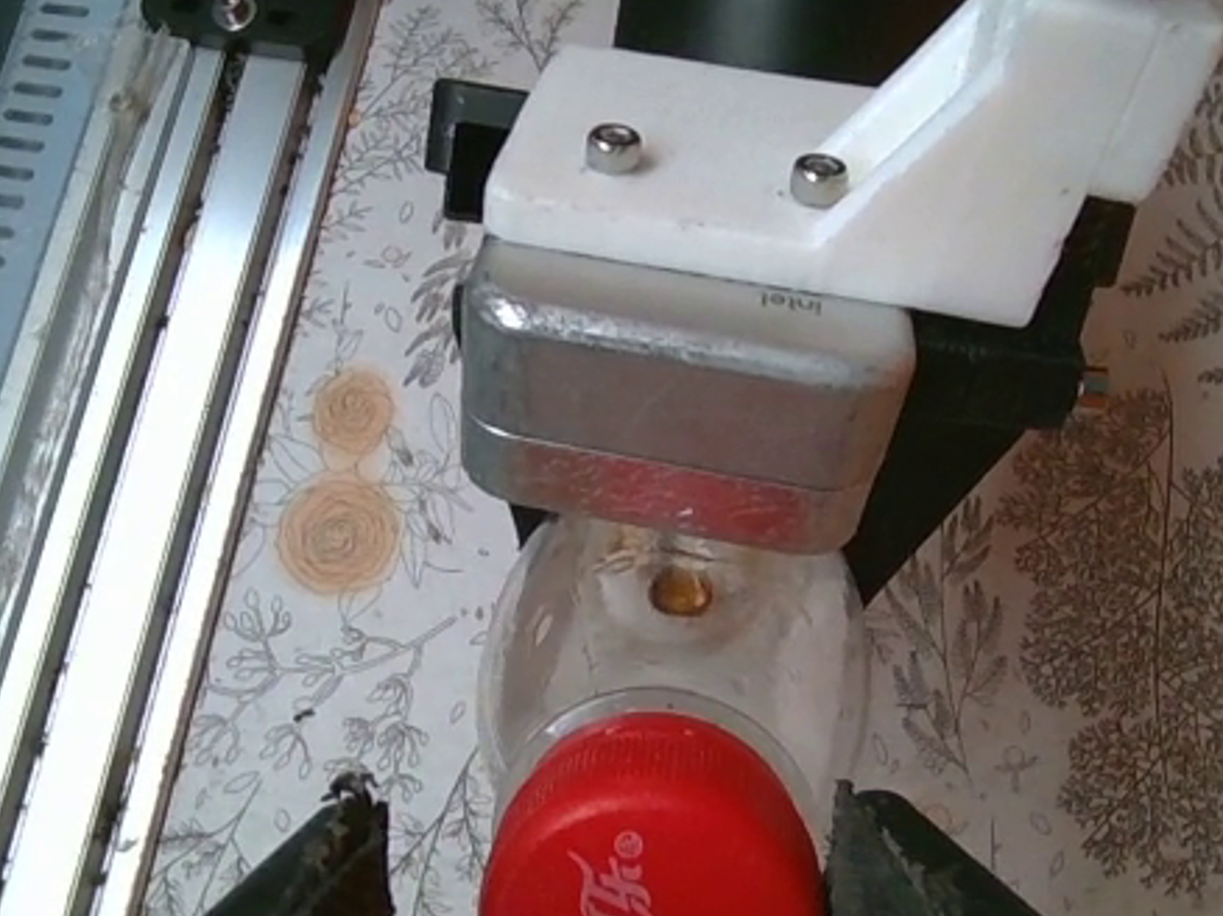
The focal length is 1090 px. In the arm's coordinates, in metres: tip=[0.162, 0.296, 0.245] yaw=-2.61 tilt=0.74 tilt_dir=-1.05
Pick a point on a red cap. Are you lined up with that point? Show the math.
Red cap: at (651, 889)
Spot straight below the gripper: (607, 846)
Offset right in the image ≈ 0.004 m
Offset up in the image ≈ -0.003 m
Image right, in the arm's axes = (cos(yaw), sin(yaw)) = (cos(-2.61), sin(-2.61)) = (-0.862, -0.507)
Image up, in the arm's axes = (-sin(yaw), cos(yaw)) = (0.507, -0.862)
Move = offset right · image right + offset up · image up = 0.004 · (-0.862, -0.507) + (-0.003) · (0.507, -0.862) = (-0.005, 0.001) m
New position = tip + move = (0.162, 0.296) + (-0.005, 0.001) = (0.157, 0.297) m
Length of the move = √((-0.005)² + 0.001²) = 0.005 m
Lined up (within 0.02 m)? 0.005 < 0.02, so yes
